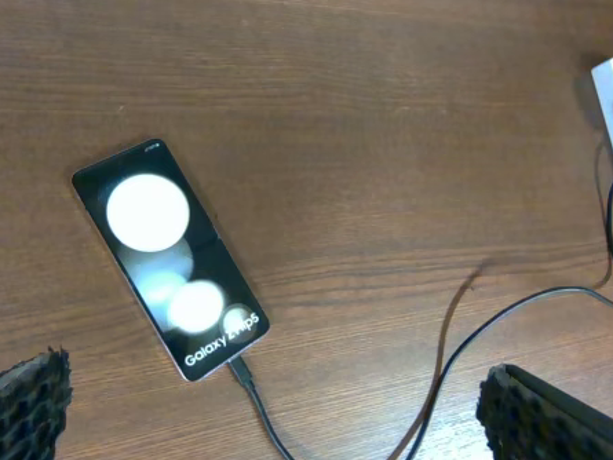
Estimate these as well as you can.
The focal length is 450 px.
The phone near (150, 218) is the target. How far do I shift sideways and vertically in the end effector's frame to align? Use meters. Left 0.094 meters, then down 0.061 meters
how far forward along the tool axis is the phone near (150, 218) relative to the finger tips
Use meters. 0.214 meters
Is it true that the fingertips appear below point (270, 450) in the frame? No
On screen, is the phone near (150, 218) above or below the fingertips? Above
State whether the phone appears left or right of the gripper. Left
